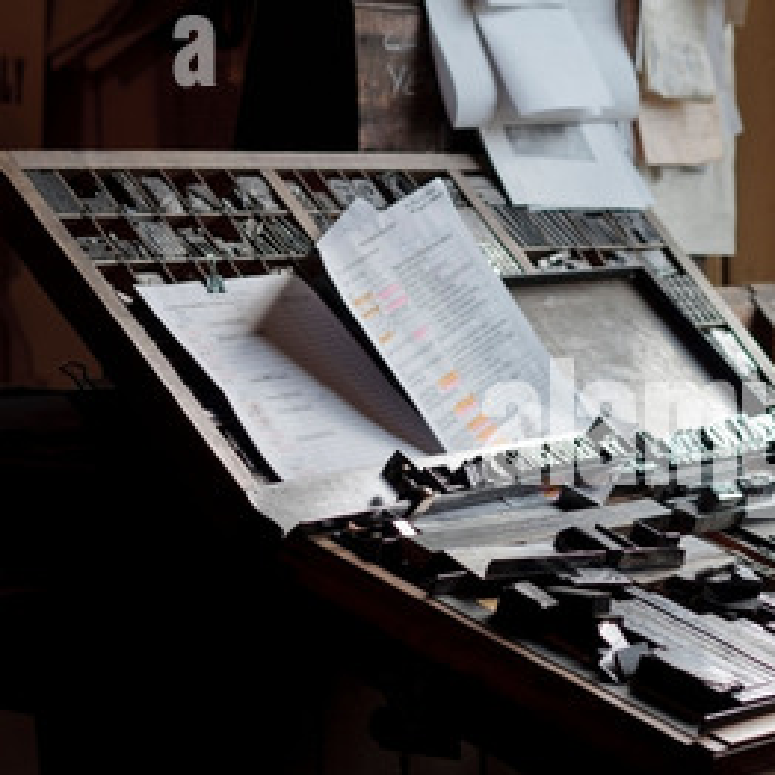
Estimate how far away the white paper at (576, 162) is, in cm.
356.4
